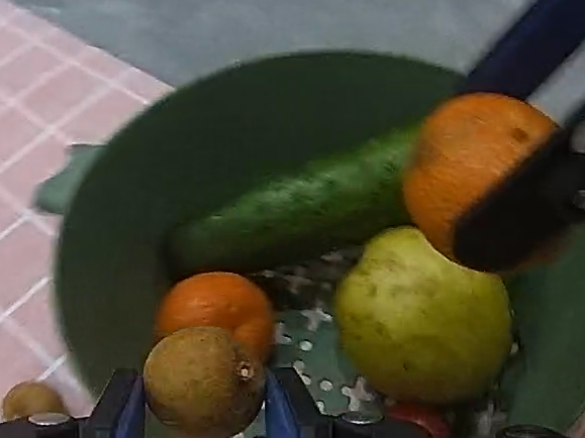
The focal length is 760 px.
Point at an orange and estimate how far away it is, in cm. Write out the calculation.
Pixel: (228, 302)
Endpoints: (163, 298), (274, 323)
Apparent size = sqrt((274 - 163)^2 + (323 - 298)^2) = 114 px
True size ≈ 4.3 cm
Depth = focal length * true size / apparent size = 760 * 4.3 / 114 = 28.7 cm
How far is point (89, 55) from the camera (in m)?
0.45
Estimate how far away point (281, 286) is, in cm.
32.9
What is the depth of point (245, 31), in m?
1.11
